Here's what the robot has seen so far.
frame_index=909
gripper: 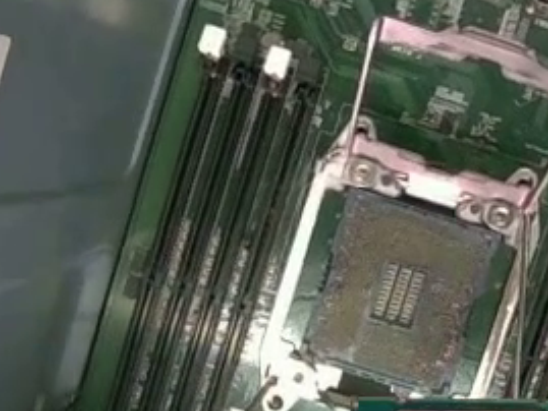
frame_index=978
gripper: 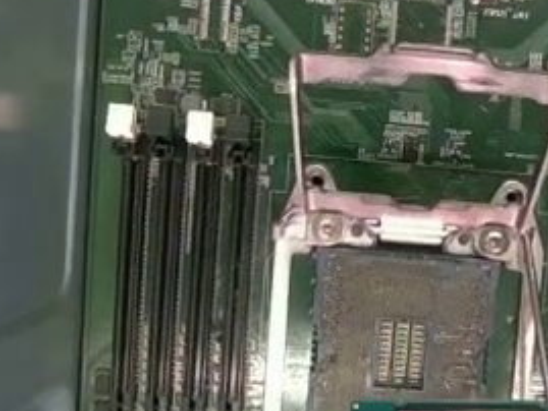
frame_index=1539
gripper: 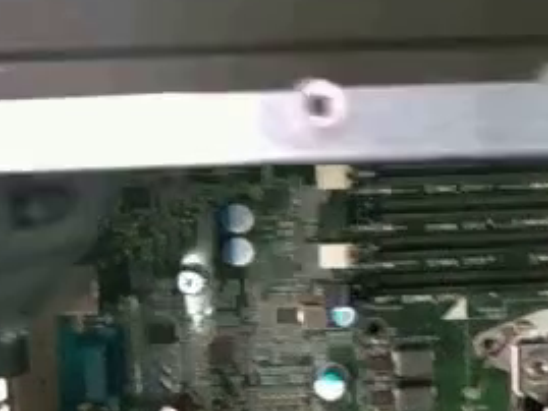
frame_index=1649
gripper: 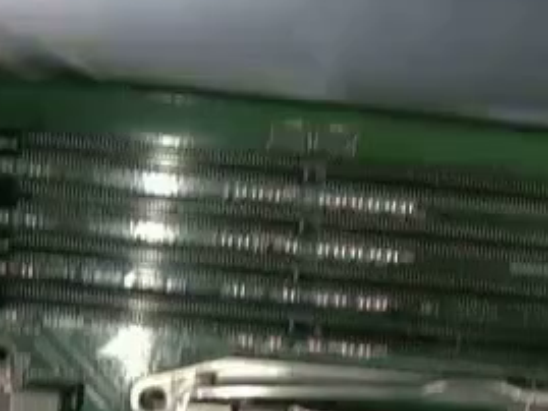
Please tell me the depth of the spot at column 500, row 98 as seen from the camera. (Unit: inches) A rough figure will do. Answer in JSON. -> {"answer_in": 7}
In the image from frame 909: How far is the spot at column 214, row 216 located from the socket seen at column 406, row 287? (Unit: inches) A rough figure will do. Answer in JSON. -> {"answer_in": 3}
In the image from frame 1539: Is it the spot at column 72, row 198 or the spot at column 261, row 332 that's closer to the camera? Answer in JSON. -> {"answer": "spot at column 72, row 198"}
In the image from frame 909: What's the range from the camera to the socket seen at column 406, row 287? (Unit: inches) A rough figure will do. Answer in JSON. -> {"answer_in": 10}
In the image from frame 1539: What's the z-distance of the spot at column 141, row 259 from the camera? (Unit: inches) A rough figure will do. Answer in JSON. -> {"answer_in": 9}
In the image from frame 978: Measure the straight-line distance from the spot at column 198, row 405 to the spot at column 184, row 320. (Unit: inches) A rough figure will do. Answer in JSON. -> {"answer_in": 1}
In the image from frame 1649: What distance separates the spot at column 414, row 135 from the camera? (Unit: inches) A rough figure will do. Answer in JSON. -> {"answer_in": 6}
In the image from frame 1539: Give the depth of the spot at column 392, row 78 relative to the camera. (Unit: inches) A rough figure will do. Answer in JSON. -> {"answer_in": 3}
